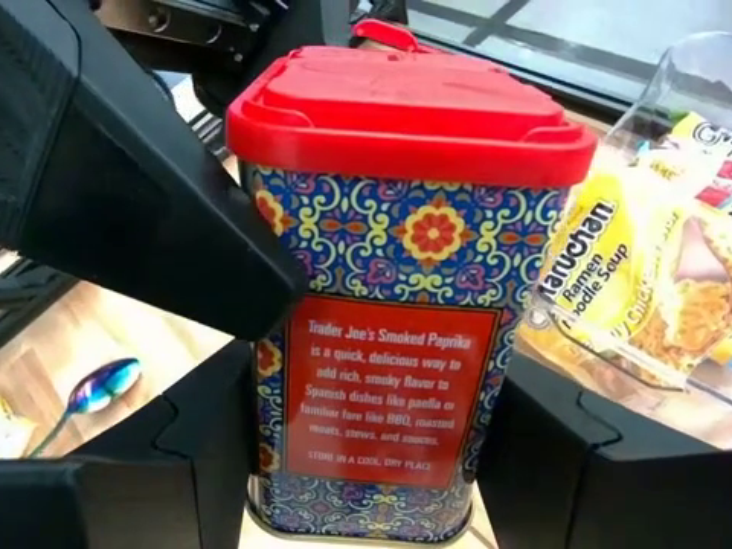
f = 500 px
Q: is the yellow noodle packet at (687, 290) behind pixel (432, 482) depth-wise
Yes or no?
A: yes
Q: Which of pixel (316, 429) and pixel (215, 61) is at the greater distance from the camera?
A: Comparing how far pixel (316, 429) and pixel (215, 61) are from the camera, the farther is pixel (215, 61).
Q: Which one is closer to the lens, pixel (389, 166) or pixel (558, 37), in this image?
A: From the camera's viewpoint, the closer of pixel (389, 166) and pixel (558, 37) is pixel (389, 166).
